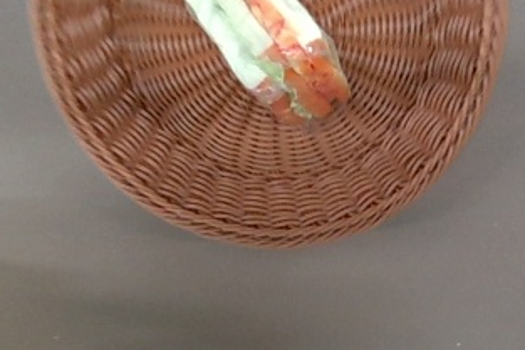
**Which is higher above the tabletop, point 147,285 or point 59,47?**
point 59,47

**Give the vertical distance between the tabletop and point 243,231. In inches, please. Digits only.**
2.3

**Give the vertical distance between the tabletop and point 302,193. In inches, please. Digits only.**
1.0

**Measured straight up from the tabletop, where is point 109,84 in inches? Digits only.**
1.0

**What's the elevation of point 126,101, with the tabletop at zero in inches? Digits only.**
0.8

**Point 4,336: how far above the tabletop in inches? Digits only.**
0.0

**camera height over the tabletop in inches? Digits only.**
18.7

